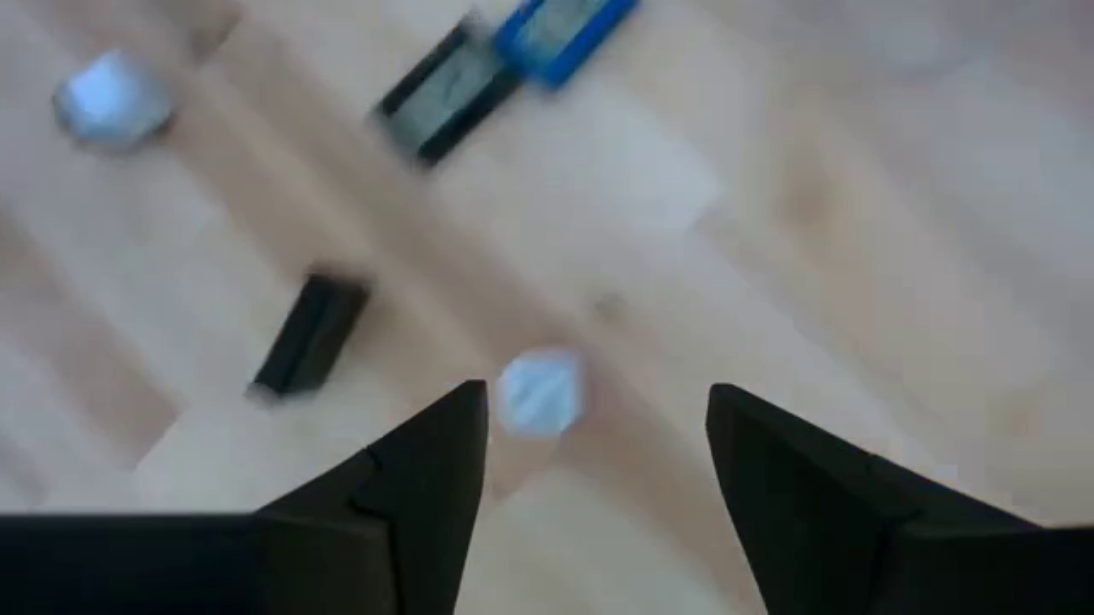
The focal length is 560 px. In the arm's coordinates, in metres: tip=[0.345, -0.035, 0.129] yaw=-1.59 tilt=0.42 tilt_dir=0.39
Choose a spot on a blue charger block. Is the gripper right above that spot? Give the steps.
Blue charger block: pixel (556, 31)
Where the gripper would land: (627, 360)
Offset right in the picture: about -0.031 m
Offset up in the picture: about 0.141 m
Picture right, in the arm's axes = (cos(yaw), sin(yaw)) = (cos(-1.59), sin(-1.59)) = (-0.019, -1.000)
Picture up, in the arm's axes = (-sin(yaw), cos(yaw)) = (1.000, -0.019)
Move = offset right * picture right + offset up * picture up = -0.031 * (-0.019, -1.000) + 0.141 * (1.000, -0.019) = (0.142, 0.028) m
New position = tip + move = (0.345, -0.035) + (0.142, 0.028) = (0.487, -0.007) m
Distance to move = sqrt(0.142^2 + 0.028^2) = 0.145 m
Lined up (within 0.02 m)? 0.145 >= 0.02, so no
